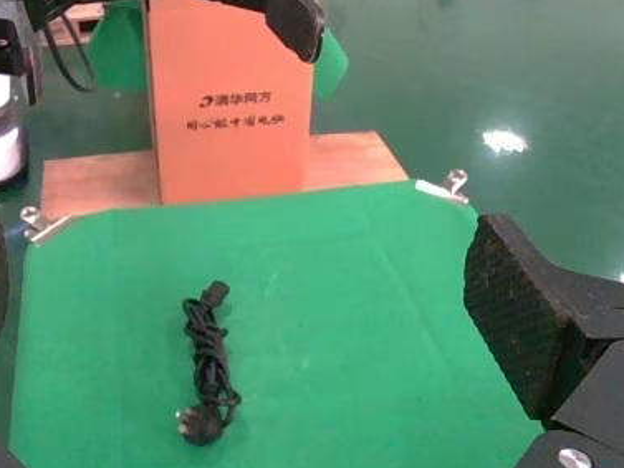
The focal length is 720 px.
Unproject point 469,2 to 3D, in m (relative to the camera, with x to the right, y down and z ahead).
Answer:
(0.659, -0.996, 3.196)

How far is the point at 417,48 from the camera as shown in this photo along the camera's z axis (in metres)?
2.82

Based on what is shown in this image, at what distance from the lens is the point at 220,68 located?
1.72 m

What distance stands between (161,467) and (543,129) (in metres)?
2.01

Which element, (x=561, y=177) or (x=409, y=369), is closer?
(x=409, y=369)

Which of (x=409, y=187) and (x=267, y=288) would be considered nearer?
(x=267, y=288)

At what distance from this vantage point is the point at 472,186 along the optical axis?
214.8 centimetres

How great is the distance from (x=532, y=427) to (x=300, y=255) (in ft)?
1.08

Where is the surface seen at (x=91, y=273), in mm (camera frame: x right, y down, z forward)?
(-272, 50, 865)

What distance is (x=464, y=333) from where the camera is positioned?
82.9 centimetres

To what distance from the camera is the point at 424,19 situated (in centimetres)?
304.1

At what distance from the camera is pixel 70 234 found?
3.015ft

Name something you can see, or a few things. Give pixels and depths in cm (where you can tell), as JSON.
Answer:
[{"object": "bundled power cord", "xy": [209, 369]}, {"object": "tall cardboard carton", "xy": [230, 71], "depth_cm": 172.9}]

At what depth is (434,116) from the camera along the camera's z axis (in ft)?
8.00

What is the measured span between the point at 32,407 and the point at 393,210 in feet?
1.76

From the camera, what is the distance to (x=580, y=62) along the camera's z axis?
109.11 inches

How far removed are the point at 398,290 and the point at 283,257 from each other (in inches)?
5.68

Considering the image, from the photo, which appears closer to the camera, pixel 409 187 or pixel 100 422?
pixel 100 422
